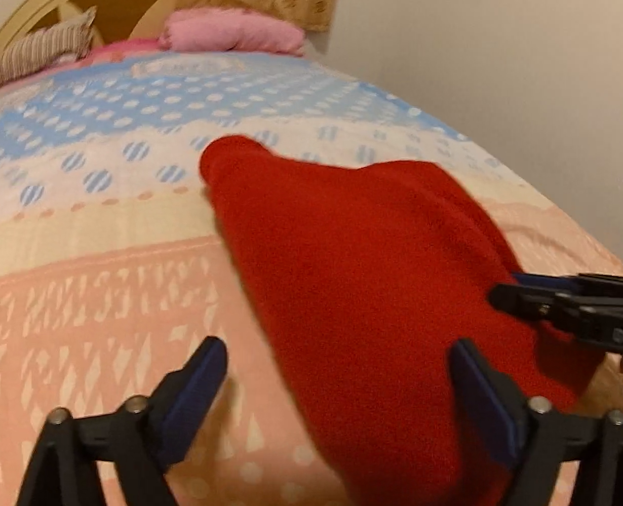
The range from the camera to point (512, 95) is 898mm.
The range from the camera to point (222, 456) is 109mm.
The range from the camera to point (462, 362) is 97mm.
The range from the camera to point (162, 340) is 145mm.
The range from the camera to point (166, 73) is 573mm.
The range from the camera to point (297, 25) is 1317mm.
